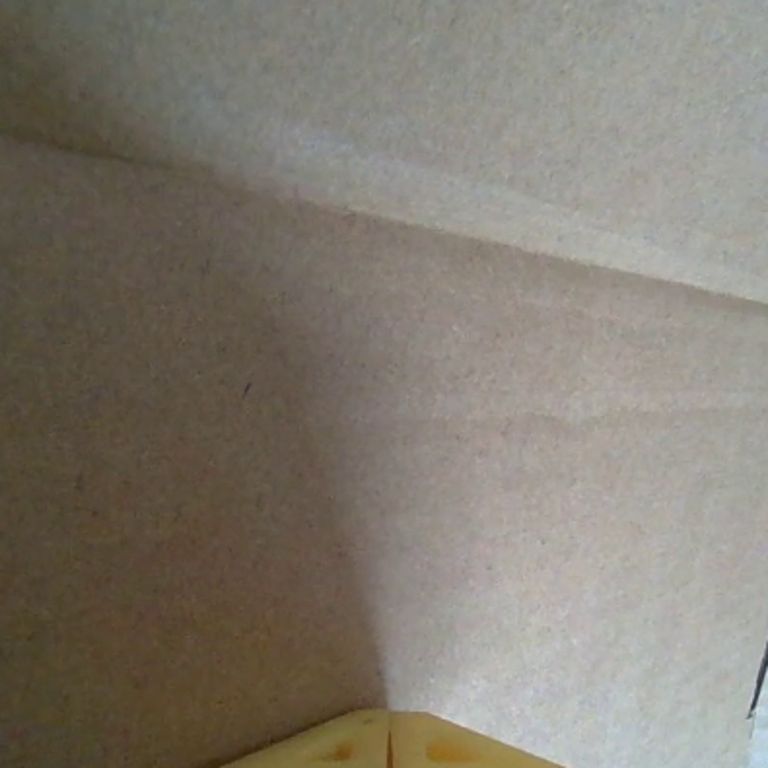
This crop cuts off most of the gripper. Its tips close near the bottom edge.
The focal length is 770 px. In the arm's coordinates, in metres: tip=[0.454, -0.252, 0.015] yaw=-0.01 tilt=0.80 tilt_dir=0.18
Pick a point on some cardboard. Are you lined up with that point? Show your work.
Cardboard: pixel (166, 471)
Spot straight below the gripper: (362, 731)
Gap right in the picture ≈ -0.023 m
Gap up in the picture ≈ 0.041 m
Picture right, in the arm's axes = (cos(yaw), sin(yaw)) = (cos(-0.01), sin(-0.01)) = (1.000, -0.010)
Picture up, in the arm's axes = (-sin(yaw), cos(yaw)) = (0.010, 1.000)
Move = gap right × picture right + gap up × picture up = -0.023 × (1.000, -0.010) + 0.041 × (0.010, 1.000) = (-0.023, 0.041) m
New position = tip + move = (0.454, -0.252) + (-0.023, 0.041) = (0.431, -0.211) m
Length of the move = √((-0.023)² + 0.041²) = 0.047 m
Lined up (within 0.02 m)? 0.047 ≥ 0.02, so no
